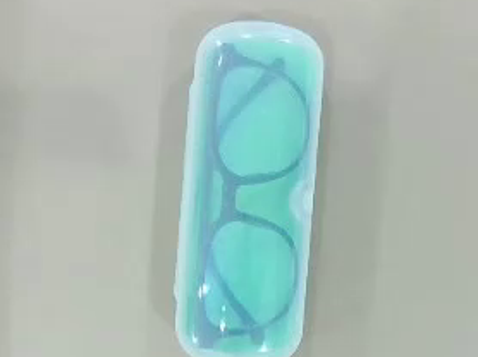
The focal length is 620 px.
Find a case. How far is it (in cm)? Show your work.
Position in the image: (251, 194)
Edge pixels: (181, 190), (313, 200)
Span in pixels = sqrt((313 - 181)**2 + (200 - 190)**2) = 132 px
True span ~ 6.1 cm
Depth = focal length * true span / span in pixels = 620 * 6.1 / 132 = 28.7 cm
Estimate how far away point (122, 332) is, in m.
0.304
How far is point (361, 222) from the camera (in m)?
0.309
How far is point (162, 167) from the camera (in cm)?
29.8
